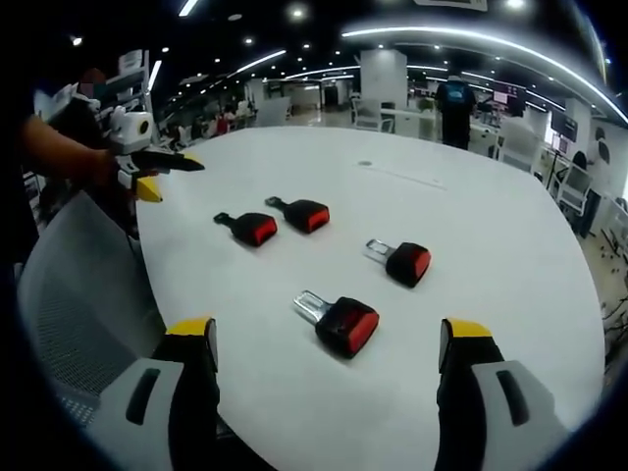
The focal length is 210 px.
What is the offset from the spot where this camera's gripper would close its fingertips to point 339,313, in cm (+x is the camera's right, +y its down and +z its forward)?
(1.5, 1.5, 6.2)

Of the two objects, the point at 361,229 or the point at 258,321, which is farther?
the point at 361,229

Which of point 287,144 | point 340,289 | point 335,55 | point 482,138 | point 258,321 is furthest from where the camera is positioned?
point 335,55

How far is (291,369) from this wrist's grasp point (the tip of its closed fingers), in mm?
86

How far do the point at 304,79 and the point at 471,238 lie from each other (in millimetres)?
6899

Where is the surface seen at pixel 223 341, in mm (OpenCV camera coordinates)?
(-107, 121, 189)

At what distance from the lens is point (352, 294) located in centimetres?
23.9

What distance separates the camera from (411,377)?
0.482ft

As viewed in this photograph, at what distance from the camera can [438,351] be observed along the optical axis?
6.40 inches

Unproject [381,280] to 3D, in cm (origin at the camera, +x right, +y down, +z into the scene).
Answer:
(7.9, 6.0, 25.3)

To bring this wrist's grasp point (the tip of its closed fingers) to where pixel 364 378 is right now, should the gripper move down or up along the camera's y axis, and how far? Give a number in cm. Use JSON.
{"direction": "down", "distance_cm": 7.3}

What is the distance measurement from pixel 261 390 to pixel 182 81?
23.858 feet

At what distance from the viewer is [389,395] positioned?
13.6 cm

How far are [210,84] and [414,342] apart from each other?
726.8cm

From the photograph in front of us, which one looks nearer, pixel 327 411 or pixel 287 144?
pixel 327 411

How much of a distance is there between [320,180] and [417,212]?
0.886 ft

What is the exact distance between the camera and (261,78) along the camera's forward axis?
196.39 inches

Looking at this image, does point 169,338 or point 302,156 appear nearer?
point 169,338

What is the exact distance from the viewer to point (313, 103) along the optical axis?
17.995ft

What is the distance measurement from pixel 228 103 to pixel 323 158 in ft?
21.036

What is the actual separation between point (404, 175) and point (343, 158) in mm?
239

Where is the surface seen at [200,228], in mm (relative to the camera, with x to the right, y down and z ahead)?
(-249, -10, 385)

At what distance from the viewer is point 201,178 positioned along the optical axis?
2.222 ft

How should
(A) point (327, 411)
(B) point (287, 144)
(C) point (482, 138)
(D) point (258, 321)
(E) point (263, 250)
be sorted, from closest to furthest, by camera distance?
(A) point (327, 411) < (D) point (258, 321) < (E) point (263, 250) < (B) point (287, 144) < (C) point (482, 138)

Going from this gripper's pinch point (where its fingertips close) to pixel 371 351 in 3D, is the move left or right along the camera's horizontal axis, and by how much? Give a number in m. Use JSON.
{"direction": "right", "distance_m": 0.047}

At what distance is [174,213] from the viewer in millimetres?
451

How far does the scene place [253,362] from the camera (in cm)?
17.2
